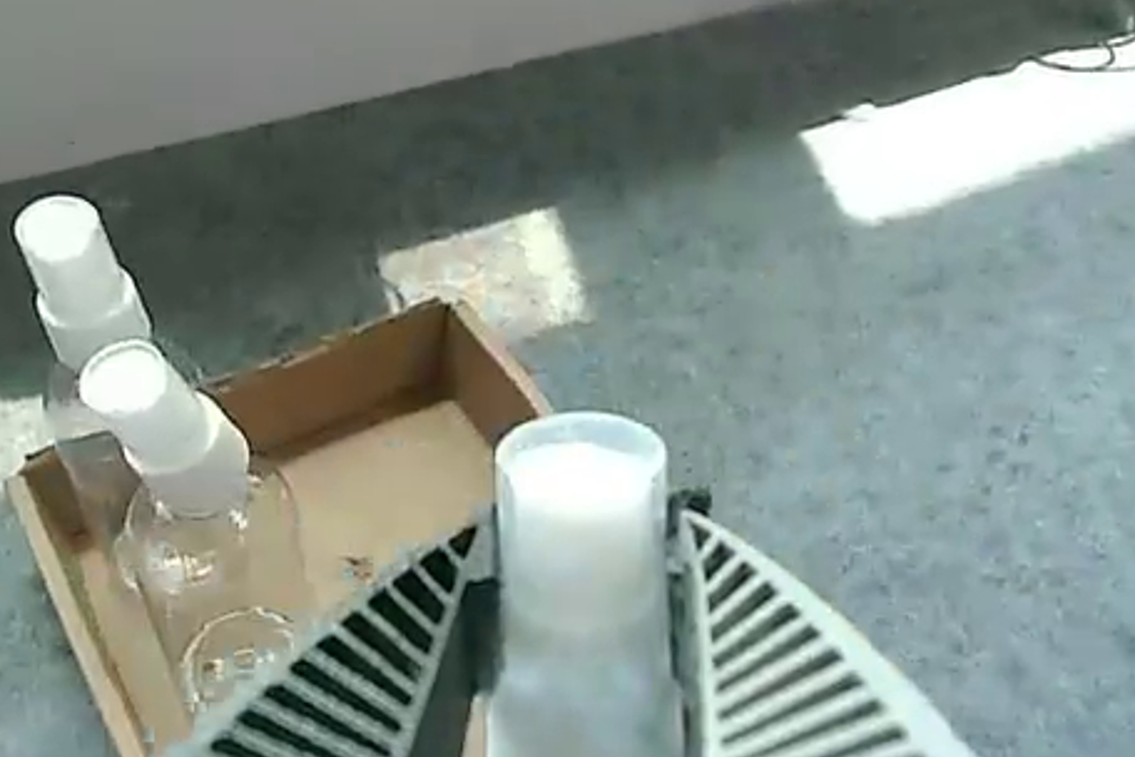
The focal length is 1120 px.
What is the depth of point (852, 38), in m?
0.591
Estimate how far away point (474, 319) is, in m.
0.381
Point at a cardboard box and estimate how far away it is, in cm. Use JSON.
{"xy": [384, 422], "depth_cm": 39.8}
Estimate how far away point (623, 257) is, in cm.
46.8
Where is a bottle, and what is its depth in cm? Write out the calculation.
Location: (207, 544)
Endpoints: (115, 547), (272, 471)
Size in pixels = √((272 − 115)² + (547 − 471)²) = 174 px
Actual size ≈ 4.1 cm
Depth = focal length × actual size ÷ size in pixels = 1120 × 4.1 ÷ 174 = 26.4 cm
